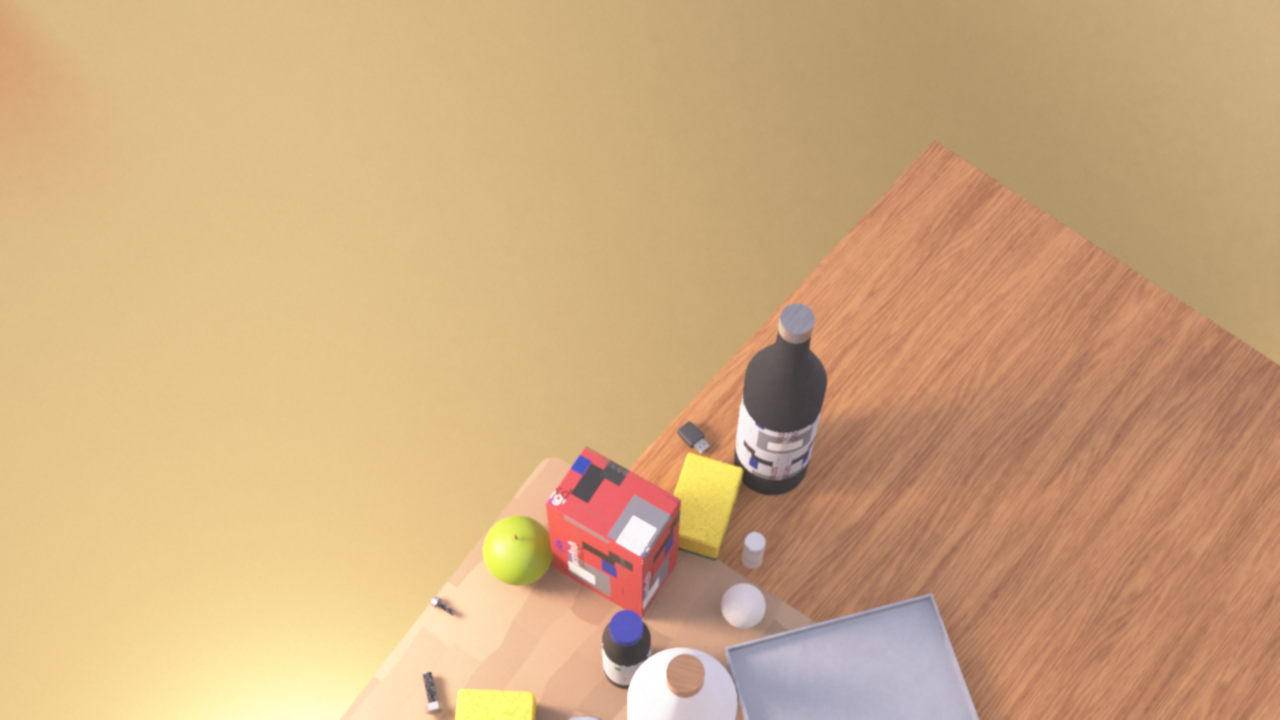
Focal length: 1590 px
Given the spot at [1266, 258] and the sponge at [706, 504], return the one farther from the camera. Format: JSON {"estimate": "spot at [1266, 258]"}
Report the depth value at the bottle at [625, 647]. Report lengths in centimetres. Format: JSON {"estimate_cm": 143}
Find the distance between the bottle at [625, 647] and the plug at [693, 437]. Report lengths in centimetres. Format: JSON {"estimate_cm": 28}
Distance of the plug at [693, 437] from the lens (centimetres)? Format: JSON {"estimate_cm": 163}
